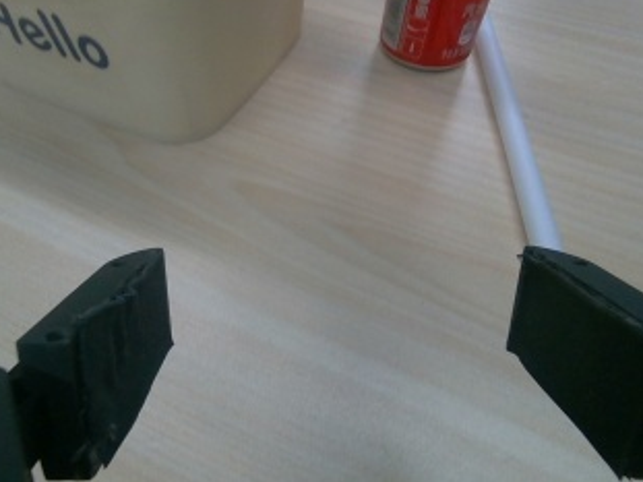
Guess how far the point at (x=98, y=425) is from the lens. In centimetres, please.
approximately 6.6 centimetres
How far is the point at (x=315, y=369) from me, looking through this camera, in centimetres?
approximately 16.3 centimetres
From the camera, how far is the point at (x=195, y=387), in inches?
approximately 6.1 inches
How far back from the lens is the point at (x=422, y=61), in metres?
approximately 0.263 metres
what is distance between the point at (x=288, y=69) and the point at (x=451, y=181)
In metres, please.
approximately 0.118 metres
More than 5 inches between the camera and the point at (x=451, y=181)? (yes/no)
yes
